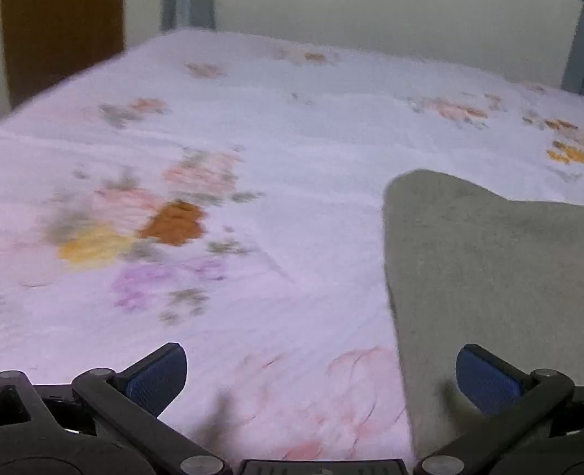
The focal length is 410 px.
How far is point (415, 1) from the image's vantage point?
1.37 metres

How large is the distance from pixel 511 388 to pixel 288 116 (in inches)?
19.23

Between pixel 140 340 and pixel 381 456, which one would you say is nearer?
pixel 381 456

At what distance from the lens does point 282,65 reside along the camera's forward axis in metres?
0.82

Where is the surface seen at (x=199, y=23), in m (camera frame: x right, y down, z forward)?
(-0.375, -0.835, 1.430)

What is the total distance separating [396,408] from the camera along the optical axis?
0.19 m

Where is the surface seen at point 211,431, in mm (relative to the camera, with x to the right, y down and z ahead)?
(-39, 91, 176)

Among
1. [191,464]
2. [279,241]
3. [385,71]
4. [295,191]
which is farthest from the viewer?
[385,71]

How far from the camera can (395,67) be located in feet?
2.87

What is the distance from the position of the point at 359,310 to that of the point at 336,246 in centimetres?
6.7

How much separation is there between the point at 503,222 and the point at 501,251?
31 mm

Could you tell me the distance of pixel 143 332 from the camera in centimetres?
22.8

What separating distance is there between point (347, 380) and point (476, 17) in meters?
1.66

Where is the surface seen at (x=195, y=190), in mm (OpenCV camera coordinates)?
(-89, -44, 371)

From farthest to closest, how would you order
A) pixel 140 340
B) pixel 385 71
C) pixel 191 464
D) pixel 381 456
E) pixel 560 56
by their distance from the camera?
1. pixel 560 56
2. pixel 385 71
3. pixel 140 340
4. pixel 381 456
5. pixel 191 464

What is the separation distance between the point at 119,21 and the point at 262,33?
662mm

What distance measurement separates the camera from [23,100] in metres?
1.81

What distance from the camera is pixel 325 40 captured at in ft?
4.92

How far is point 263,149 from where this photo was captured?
444 mm

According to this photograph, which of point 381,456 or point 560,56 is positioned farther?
point 560,56

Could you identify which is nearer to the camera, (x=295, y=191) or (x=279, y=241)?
(x=279, y=241)

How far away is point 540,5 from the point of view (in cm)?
127.2

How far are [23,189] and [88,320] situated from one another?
21.9cm
